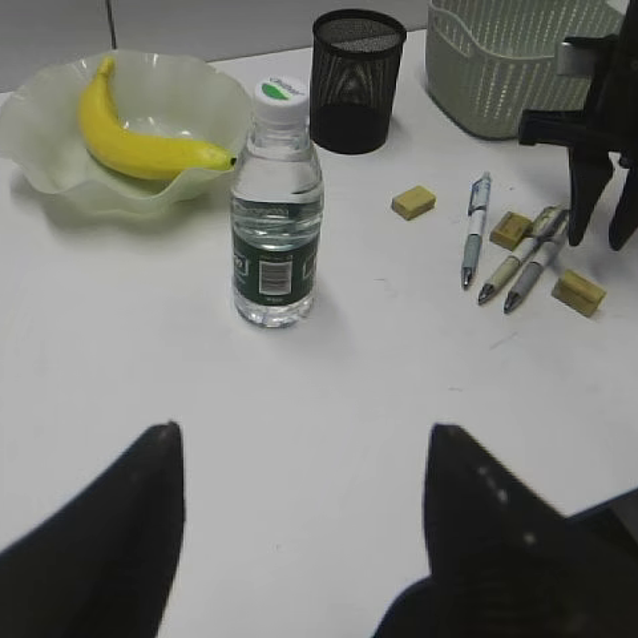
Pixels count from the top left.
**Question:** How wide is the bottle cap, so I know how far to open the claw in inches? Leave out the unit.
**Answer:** 1.1

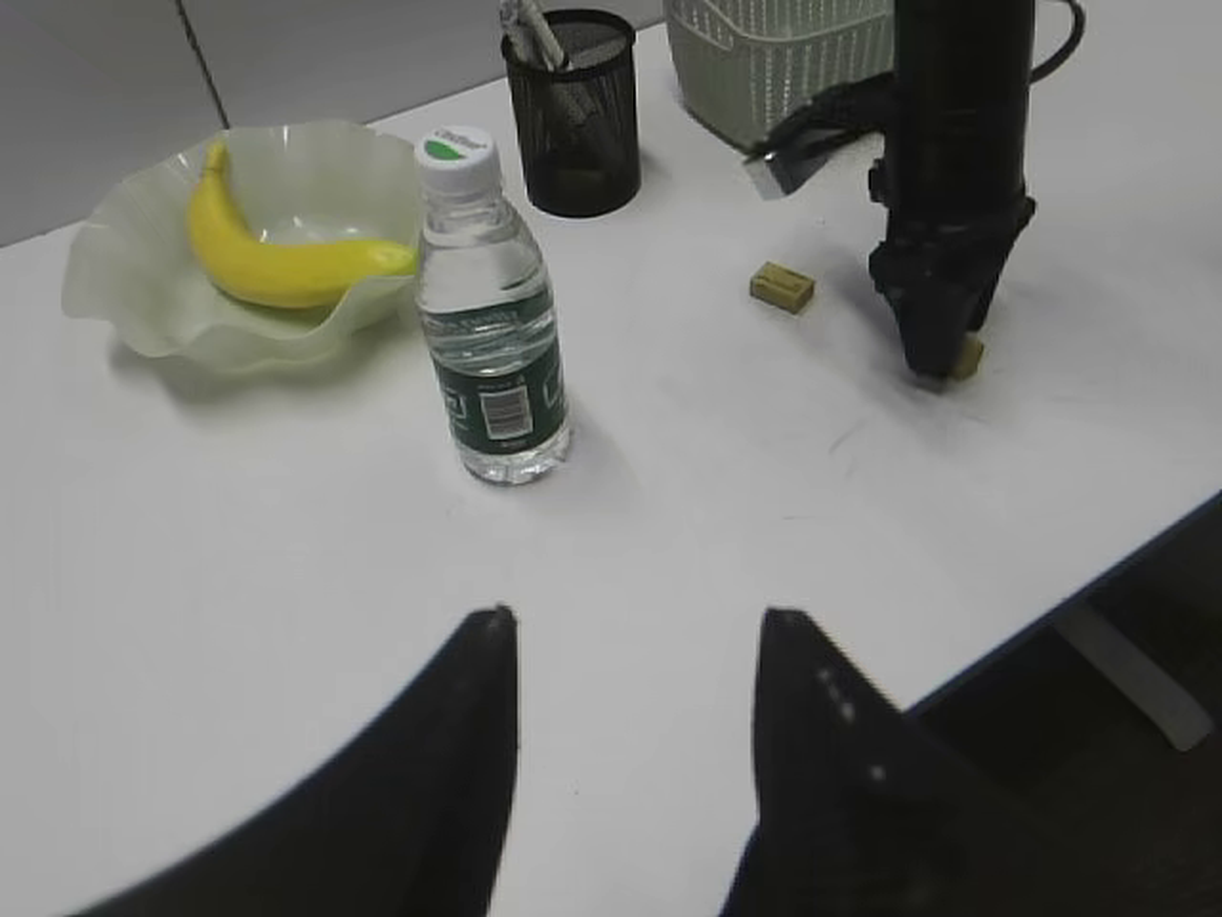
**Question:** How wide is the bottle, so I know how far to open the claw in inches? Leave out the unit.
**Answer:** 2.1

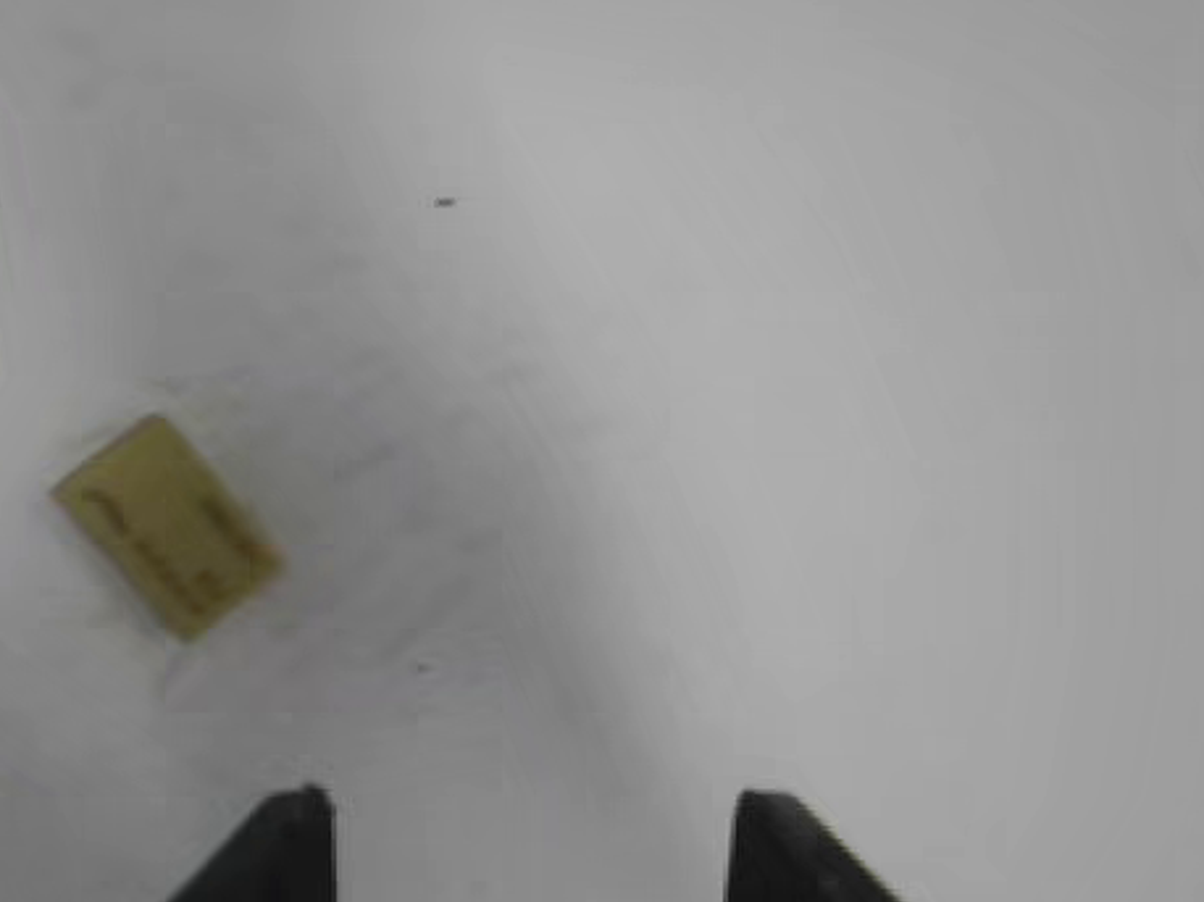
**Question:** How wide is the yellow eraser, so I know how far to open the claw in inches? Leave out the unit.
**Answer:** 0.9

